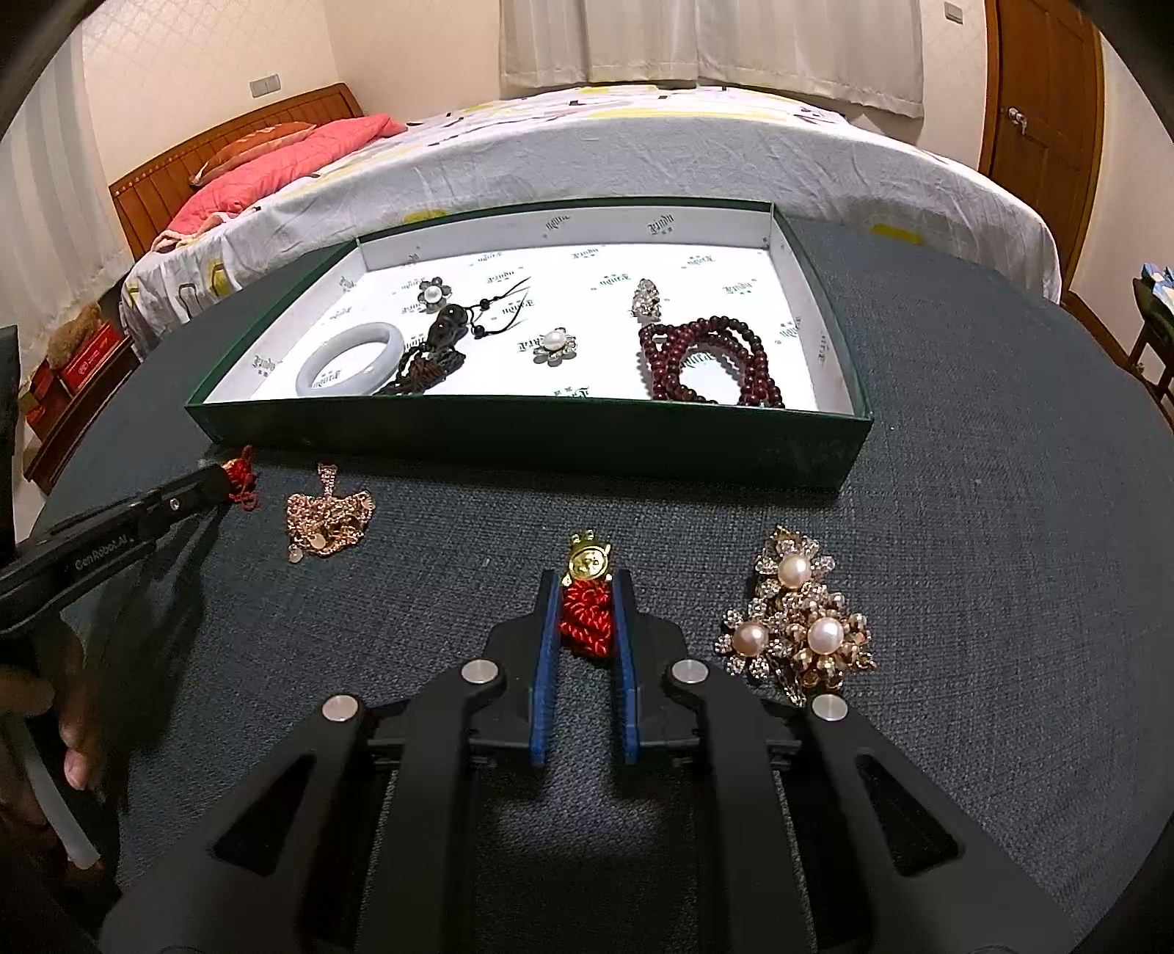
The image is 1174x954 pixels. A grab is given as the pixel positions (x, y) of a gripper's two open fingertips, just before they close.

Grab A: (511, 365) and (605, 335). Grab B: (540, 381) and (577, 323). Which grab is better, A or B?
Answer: A

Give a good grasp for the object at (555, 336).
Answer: [[530, 353], [588, 346]]

